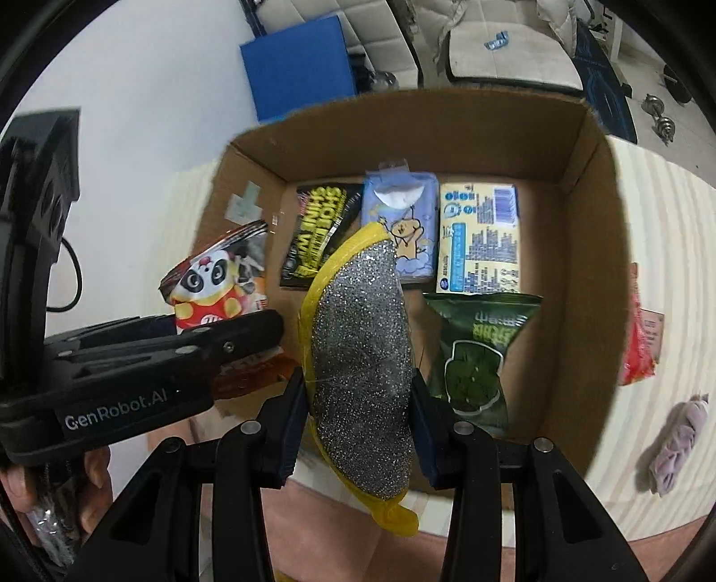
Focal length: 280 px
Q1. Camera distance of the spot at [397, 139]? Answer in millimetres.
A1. 205 millimetres.

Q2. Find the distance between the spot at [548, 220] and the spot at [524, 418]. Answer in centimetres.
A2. 17.6 centimetres.

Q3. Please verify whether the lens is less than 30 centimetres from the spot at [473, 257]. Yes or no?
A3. Yes.

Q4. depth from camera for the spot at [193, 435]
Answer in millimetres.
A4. 383 millimetres.

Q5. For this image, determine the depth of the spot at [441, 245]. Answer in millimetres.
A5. 195 millimetres.

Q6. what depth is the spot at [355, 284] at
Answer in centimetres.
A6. 10.0 centimetres.

